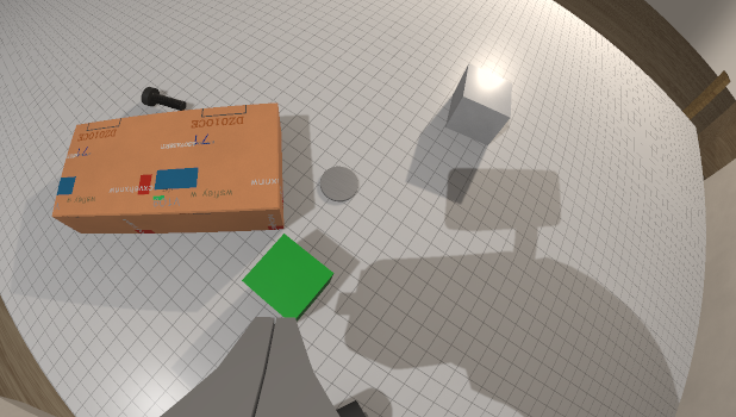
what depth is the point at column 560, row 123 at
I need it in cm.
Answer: 27.6 cm
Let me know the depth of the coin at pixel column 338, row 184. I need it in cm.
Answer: 21.3 cm
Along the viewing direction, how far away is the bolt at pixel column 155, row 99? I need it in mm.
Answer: 206 mm
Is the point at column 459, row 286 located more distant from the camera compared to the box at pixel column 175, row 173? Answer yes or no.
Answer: yes
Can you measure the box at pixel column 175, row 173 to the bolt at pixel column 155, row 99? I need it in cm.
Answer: 9.4 cm
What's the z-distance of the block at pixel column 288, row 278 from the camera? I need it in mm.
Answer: 157 mm
